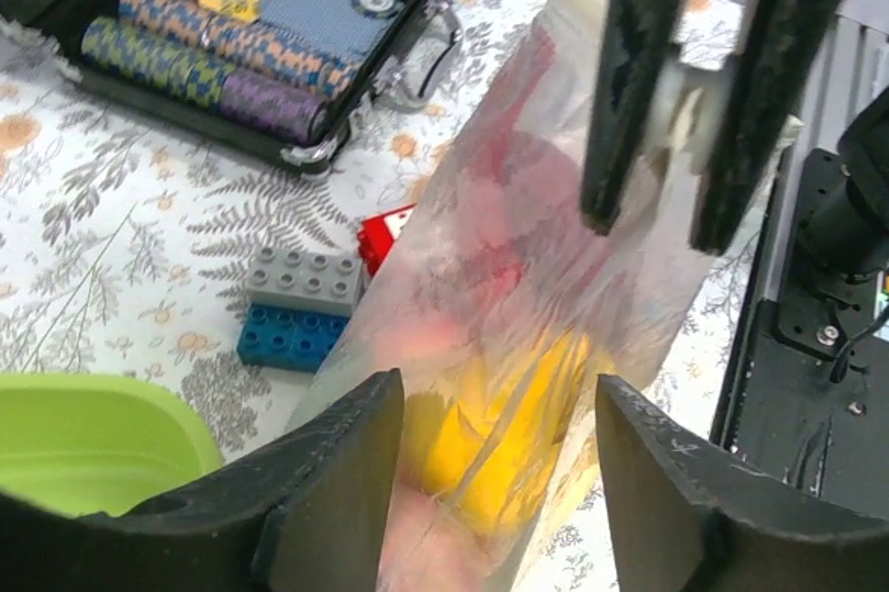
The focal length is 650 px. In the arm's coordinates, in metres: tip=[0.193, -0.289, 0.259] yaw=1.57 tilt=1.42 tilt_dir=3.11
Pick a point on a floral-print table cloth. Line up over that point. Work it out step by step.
Floral-print table cloth: pixel (62, 224)
Where the gripper would land: (496, 388)
Gap right in the picture ~ -0.256 m
Gap up in the picture ~ 0.205 m
Picture right, in the arm's axes = (cos(yaw), sin(yaw)) = (cos(1.57), sin(1.57)) = (0.001, 1.000)
Picture up, in the arm's axes = (-sin(yaw), cos(yaw)) = (-1.000, 0.001)
Move = gap right * picture right + gap up * picture up = -0.256 * (0.001, 1.000) + 0.205 * (-1.000, 0.001) = (-0.205, -0.256) m
Target = tip + move = (0.193, -0.289) + (-0.205, -0.256) = (-0.012, -0.545) m
Distance to move = sqrt((-0.205)**2 + (-0.256)**2) = 0.328 m
Lined up before the move (within 0.02 m)? 0.328 >= 0.02, so no
